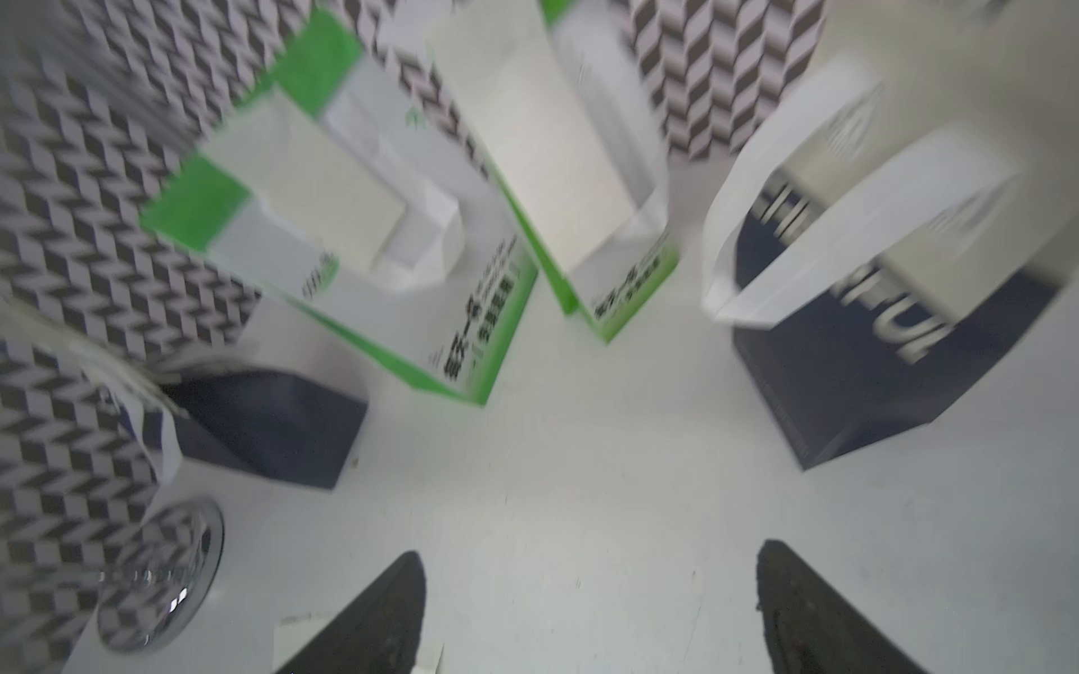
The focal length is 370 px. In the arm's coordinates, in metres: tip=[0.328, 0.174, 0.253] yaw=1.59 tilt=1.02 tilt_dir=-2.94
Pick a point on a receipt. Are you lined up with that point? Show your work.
Receipt: pixel (326, 192)
Where the gripper would land if lowered vertically: (658, 582)
Gap right in the image ≈ -0.205 m
Gap up in the image ≈ 0.239 m
Image right, in the arm's axes = (cos(yaw), sin(yaw)) = (cos(1.59), sin(1.59)) = (-0.019, 1.000)
Image up, in the arm's axes = (-sin(yaw), cos(yaw)) = (-1.000, -0.019)
Move = gap right · image right + gap up · image up = -0.205 · (-0.019, 1.000) + 0.239 · (-1.000, -0.019) = (-0.235, -0.210) m
Target = tip + move = (0.328, 0.174) + (-0.235, -0.210) = (0.093, -0.036) m
Length of the move = √((-0.235)² + (-0.210)²) = 0.315 m
Lined up (within 0.02 m)? 0.315 ≥ 0.02, so no
